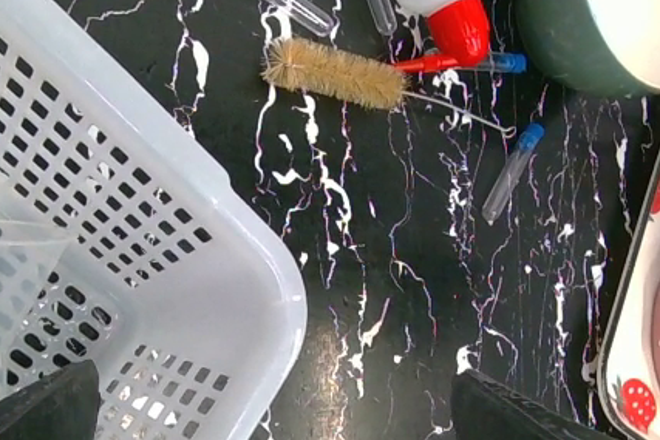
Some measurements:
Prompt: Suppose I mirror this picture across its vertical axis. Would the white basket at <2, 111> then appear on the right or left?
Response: right

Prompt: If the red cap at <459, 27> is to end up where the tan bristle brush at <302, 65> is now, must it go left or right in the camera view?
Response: left

